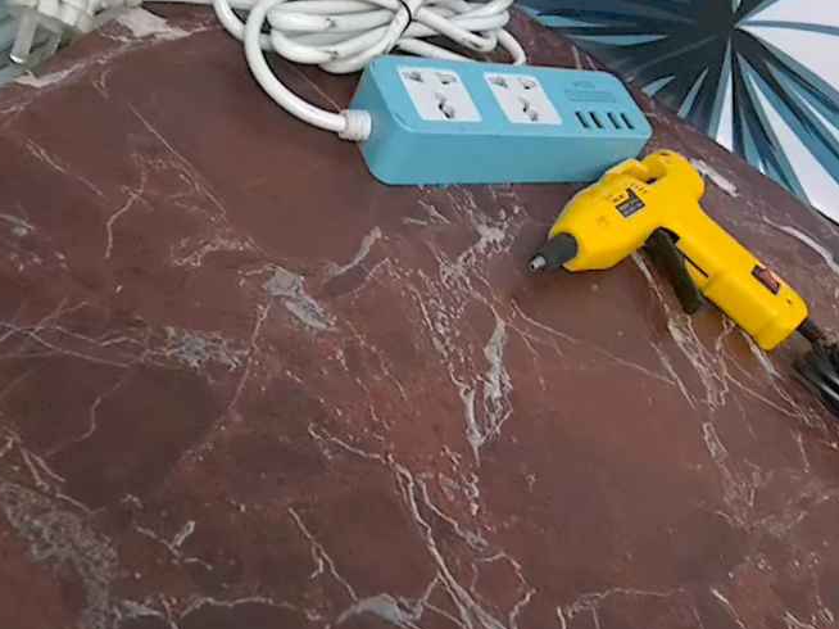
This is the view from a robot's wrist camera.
Is the blue power strip to the left or right of the yellow glue gun in the image?
Answer: left
width of the blue power strip more than 40 millimeters?
Answer: yes
